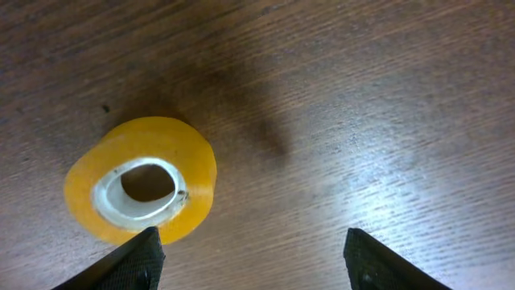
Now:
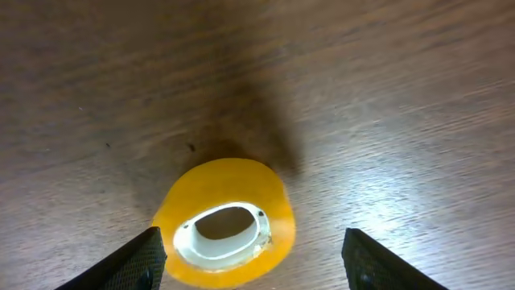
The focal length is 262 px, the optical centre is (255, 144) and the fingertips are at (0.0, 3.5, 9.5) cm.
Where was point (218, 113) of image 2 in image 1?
[125, 67]
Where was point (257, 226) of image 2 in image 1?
[176, 185]
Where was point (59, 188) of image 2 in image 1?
out of view
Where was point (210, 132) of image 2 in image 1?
[122, 90]
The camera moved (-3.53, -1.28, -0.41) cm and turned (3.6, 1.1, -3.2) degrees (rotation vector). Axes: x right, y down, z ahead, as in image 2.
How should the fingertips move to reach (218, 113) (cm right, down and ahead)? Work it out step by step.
In image 1: (125, 67)
Lens distortion: small
Corrected for the turn = (125, 67) rotated by (-3.6, -1.1, 3.2) degrees = (125, 77)
Disparity in x = 125 − 218 = -93 px
Pixels from centre = 125 − 255 = -130 px
Depth = (focal length × move right − pixels from centre × move ahead) / disparity = (262 × (-3.53) − (-130) × (-0.41)) / (-93) = (-924.86 − 53.3) / (-93) = -978.16 / (-93) = 10.5 cm
Right of the camera = (x − centre x) × depth / focal length = (218 − 255) × 10.5 / 262 = -1.5 cm
Down from the camera = (y − centre y) × depth / focal length = (113 − 144) × 10.5 / 262 = -1.2 cm
Offset = (right, down, depth) − fingertips = (-1.5, -1.2, 10.5) − (0.0, 3.5, 9.5) = (-1.5, -4.7, 1.0) cm
If I closed now, would that point be between the fingertips? no
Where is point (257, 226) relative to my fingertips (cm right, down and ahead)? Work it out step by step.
In image 1: (176, 185)
Lens distortion: small
Corrected for the turn = (176, 185) rotated by (-3.6, -1.1, 3.2) degrees = (167, 198)
Disparity in x = 167 − 257 = -90 px
Pixels from centre = 167 − 255 = -88 px
Depth = (focal length × move right − pixels from centre × move ahead) / disparity = (262 × (-3.53) − (-88) × (-0.41)) / (-90) = (-924.86 − 36.08) / (-90) = -960.94 / (-90) = 10.7 cm
Right of the camera = (x − centre x) × depth / focal length = (257 − 255) × 10.7 / 262 = 0.1 cm
Down from the camera = (y − centre y) × depth / focal length = (226 − 144) × 10.7 / 262 = 3.3 cm
Offset = (right, down, depth) − fingertips = (0.1, 3.3, 10.7) − (0.0, 3.5, 9.5) = (0.1, -0.2, 1.2) cm
If I closed now, would that point be between the fingertips? maybe
